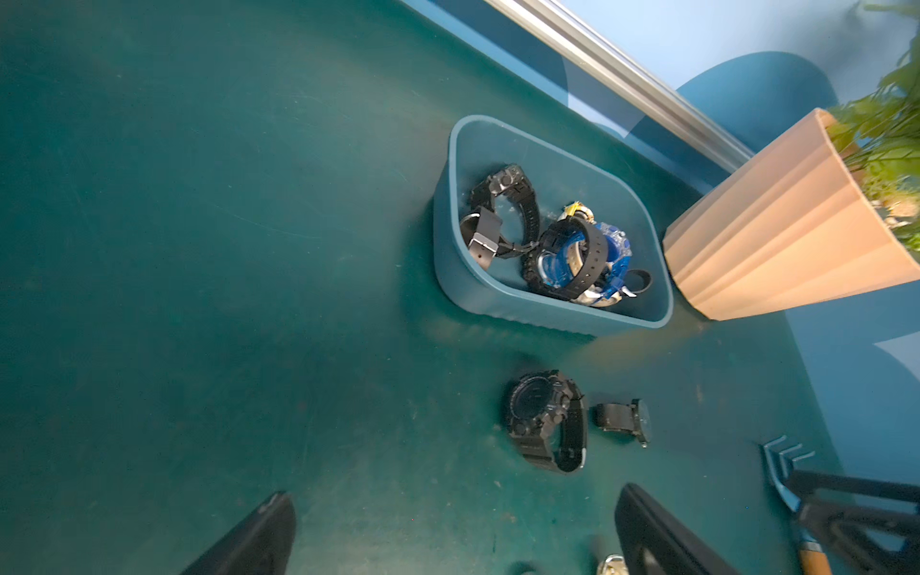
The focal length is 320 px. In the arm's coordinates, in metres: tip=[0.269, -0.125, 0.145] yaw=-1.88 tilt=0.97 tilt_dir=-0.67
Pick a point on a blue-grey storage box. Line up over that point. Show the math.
Blue-grey storage box: at (448, 208)
Going straight down, the gripper lands at: (359, 467)
Offset right in the picture ≈ 0.031 m
Offset up in the picture ≈ 0.156 m
Picture right, in the arm's axes = (cos(yaw), sin(yaw)) = (cos(-1.88), sin(-1.88)) = (-0.304, -0.953)
Picture up, in the arm's axes = (-sin(yaw), cos(yaw)) = (0.953, -0.304)
Move = offset right * picture right + offset up * picture up = 0.031 * (-0.304, -0.953) + 0.156 * (0.953, -0.304) = (0.139, -0.077) m
Goal = tip + move = (0.269, -0.125) + (0.139, -0.077) = (0.408, -0.202) m
Distance to move = sqrt(0.139^2 + (-0.077)^2) = 0.159 m
Lined up before moving (within 0.02 m)? 0.159 >= 0.02, so no
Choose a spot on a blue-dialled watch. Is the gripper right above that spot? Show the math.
Blue-dialled watch: at (623, 420)
Going straight down, the gripper lands at: (359, 467)
Offset right in the picture ≈ 0.226 m
Offset up in the picture ≈ 0.032 m
Picture right, in the arm's axes = (cos(yaw), sin(yaw)) = (cos(-1.88), sin(-1.88)) = (-0.304, -0.953)
Picture up, in the arm's axes = (-sin(yaw), cos(yaw)) = (0.953, -0.304)
Move = offset right * picture right + offset up * picture up = 0.226 * (-0.304, -0.953) + 0.032 * (0.953, -0.304) = (-0.038, -0.225) m
Goal = tip + move = (0.269, -0.125) + (-0.038, -0.225) = (0.231, -0.350) m
Distance to move = sqrt((-0.038)^2 + (-0.225)^2) = 0.228 m
Lined up (within 0.02 m)? 0.228 >= 0.02, so no
